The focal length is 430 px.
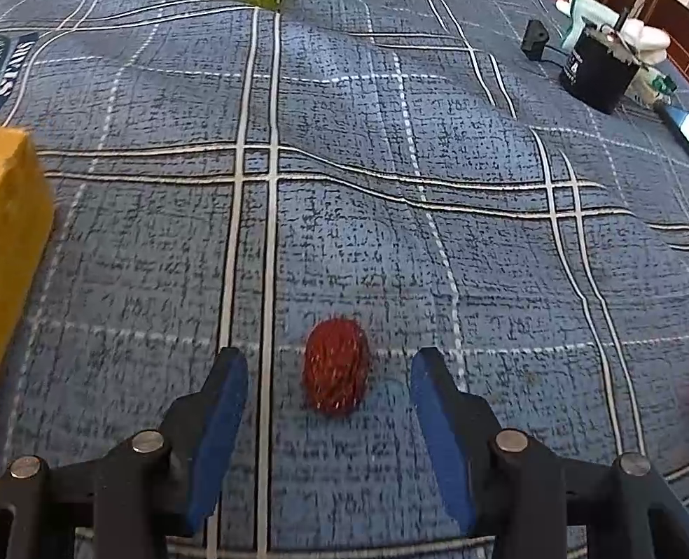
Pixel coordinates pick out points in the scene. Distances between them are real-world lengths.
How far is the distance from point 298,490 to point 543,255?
0.15 meters

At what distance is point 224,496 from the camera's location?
0.11 metres

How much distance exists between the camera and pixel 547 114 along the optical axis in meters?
0.25

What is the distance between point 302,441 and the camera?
12.8 centimetres

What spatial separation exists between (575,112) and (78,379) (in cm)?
32.3

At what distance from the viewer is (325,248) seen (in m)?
0.17

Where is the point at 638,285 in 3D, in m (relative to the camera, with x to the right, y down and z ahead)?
(0.156, 0.006, 0.189)

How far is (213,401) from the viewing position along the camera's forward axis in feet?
0.28

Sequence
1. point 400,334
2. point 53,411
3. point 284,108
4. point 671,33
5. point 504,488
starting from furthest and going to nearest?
1. point 671,33
2. point 284,108
3. point 400,334
4. point 53,411
5. point 504,488

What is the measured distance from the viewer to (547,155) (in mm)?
202

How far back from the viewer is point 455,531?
12.0cm

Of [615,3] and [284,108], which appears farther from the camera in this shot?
[615,3]

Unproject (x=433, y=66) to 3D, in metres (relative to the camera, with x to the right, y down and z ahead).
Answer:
(0.061, -0.142, 0.260)

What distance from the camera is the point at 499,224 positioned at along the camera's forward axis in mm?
194

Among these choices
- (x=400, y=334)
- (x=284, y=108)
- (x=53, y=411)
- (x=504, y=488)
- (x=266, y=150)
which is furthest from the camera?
(x=284, y=108)

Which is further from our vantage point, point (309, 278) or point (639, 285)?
point (639, 285)

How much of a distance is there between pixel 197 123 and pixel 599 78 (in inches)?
11.73

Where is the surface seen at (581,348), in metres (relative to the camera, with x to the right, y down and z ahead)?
(0.103, 0.032, 0.166)

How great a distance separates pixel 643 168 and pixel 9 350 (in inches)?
14.90

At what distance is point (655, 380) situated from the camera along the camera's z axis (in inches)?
6.47

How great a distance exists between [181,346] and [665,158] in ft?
1.19

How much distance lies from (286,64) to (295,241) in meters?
0.12
